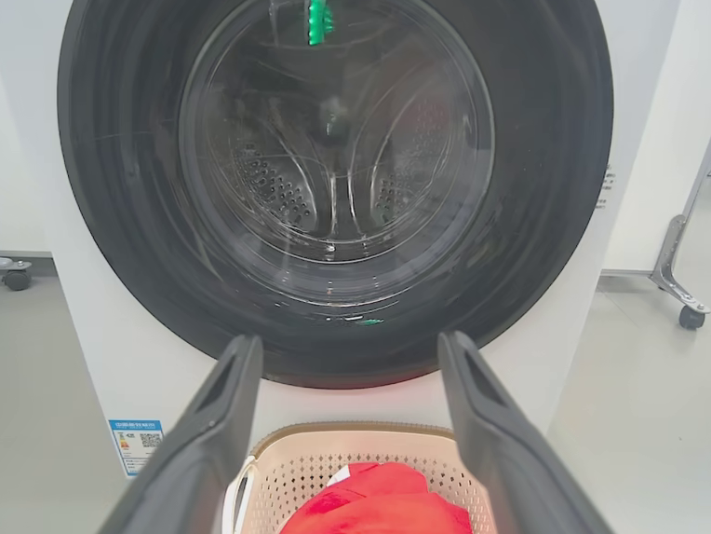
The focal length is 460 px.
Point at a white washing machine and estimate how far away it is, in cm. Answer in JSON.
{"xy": [326, 117], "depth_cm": 44.7}
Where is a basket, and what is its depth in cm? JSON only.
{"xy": [292, 462], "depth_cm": 53.3}
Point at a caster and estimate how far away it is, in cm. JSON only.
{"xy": [690, 318], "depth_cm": 104.6}
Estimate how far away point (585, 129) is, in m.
0.347
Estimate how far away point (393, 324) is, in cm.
45.3
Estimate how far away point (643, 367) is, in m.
0.895
